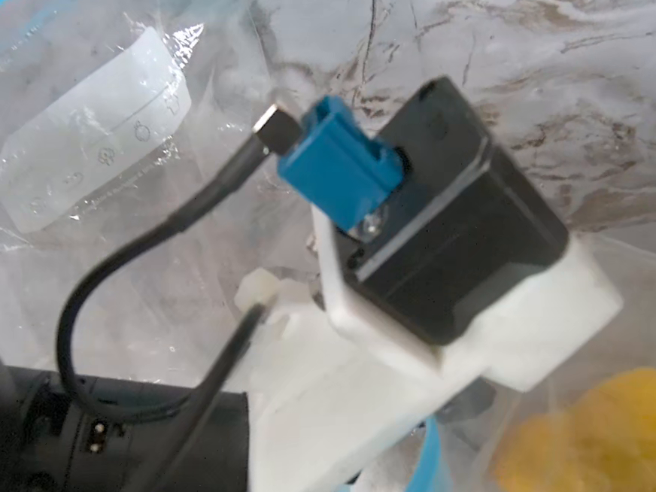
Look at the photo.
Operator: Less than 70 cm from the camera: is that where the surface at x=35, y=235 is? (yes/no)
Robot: Yes
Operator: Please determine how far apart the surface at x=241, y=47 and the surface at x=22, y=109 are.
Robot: 18.8 cm
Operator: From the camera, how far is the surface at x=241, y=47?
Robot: 34.6 cm
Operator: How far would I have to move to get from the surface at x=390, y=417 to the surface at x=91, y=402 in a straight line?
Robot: 7.1 cm
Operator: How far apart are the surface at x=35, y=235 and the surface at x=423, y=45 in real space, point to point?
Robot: 28.8 cm
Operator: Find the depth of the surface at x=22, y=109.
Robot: 40.5 cm
